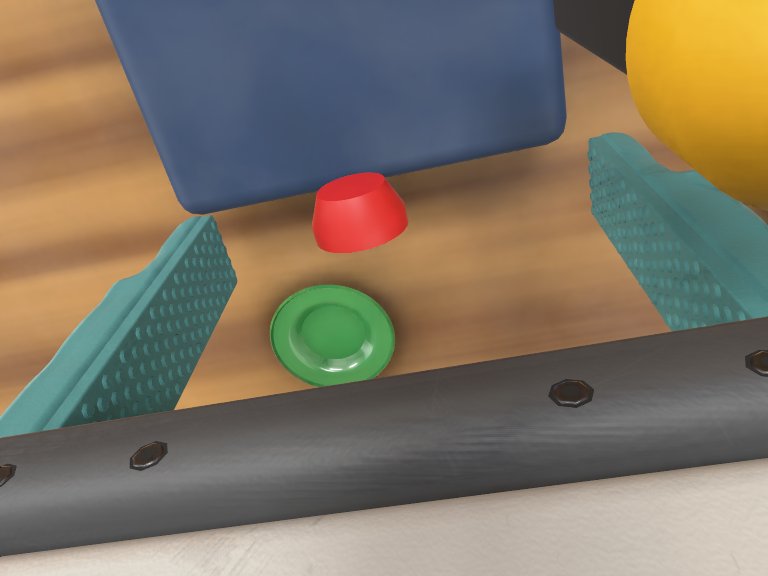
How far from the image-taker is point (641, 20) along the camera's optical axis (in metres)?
0.062

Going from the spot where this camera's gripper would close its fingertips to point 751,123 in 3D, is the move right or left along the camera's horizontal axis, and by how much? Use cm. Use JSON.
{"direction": "right", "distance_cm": 2.6}

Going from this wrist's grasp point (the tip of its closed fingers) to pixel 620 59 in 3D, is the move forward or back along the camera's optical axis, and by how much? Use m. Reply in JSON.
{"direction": "back", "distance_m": 0.093}

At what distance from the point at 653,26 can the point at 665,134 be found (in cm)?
1.1

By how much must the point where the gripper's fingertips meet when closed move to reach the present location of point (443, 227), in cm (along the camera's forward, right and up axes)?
(8.9, 2.2, 0.5)

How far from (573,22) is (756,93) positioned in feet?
0.247

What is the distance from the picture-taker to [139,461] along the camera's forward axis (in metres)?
0.074

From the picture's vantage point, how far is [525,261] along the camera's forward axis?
0.921 feet

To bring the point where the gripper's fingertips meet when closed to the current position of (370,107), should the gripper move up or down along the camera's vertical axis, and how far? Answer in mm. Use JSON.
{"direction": "up", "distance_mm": 36}

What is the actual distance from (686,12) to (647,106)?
0.013 m

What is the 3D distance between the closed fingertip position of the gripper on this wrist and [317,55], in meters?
0.057

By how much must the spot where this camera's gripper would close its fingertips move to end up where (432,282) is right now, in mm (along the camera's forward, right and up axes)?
(103, 18, -19)

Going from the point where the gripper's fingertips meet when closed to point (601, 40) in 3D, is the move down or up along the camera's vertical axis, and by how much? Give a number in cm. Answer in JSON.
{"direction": "up", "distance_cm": 1.8}

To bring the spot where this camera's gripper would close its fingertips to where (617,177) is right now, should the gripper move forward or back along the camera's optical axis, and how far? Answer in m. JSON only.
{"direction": "back", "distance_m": 0.036}

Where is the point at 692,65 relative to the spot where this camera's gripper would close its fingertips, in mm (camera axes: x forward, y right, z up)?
(-131, 22, -3)

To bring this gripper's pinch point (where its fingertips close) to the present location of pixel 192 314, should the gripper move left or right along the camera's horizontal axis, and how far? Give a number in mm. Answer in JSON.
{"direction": "left", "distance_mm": 55}

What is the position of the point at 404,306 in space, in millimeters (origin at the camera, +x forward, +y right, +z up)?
(295, 10, -9)

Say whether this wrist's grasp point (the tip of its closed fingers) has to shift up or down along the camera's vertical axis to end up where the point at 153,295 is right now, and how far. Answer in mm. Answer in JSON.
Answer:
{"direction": "down", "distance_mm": 24}

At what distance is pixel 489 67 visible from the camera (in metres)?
0.192

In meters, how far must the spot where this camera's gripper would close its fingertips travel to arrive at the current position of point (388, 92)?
0.042
